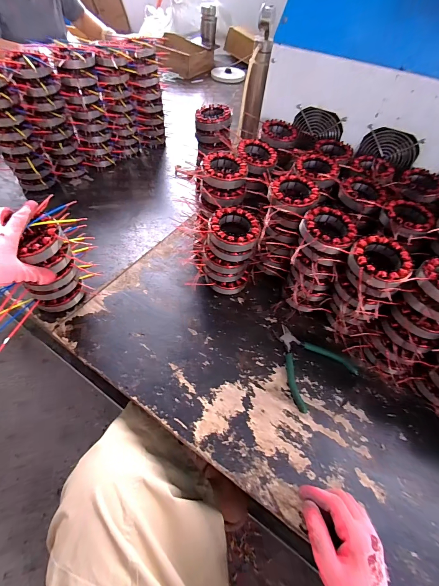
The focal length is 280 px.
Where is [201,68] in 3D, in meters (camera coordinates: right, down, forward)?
(-0.084, -1.013, 1.240)

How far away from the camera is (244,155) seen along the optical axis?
54.8cm

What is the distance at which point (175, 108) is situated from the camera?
105.9 centimetres

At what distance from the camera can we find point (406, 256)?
1.397 ft

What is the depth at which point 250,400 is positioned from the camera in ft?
1.504

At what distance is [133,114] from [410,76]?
64.2cm

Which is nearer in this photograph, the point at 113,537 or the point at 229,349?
the point at 113,537

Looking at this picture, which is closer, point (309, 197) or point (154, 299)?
point (309, 197)

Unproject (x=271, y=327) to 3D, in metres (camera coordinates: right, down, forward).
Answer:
(0.098, 0.065, 0.544)

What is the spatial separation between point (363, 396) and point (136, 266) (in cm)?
48.6

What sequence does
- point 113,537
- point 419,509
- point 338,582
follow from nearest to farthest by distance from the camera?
point 338,582
point 113,537
point 419,509

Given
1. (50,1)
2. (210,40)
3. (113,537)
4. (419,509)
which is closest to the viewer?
(113,537)

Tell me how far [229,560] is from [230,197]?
35.89 inches

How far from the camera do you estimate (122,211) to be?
2.295 feet

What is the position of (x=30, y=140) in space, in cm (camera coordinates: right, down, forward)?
(-42.2, -34.2, 61.3)

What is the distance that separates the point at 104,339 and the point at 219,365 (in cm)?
20.4

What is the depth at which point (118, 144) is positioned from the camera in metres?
0.779

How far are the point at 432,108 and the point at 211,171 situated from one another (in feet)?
1.395

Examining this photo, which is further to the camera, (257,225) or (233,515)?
(233,515)

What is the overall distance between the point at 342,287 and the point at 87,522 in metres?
0.474

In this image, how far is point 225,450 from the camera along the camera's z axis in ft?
1.348

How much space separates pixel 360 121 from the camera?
59.0 cm

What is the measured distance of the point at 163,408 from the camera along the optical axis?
433 millimetres
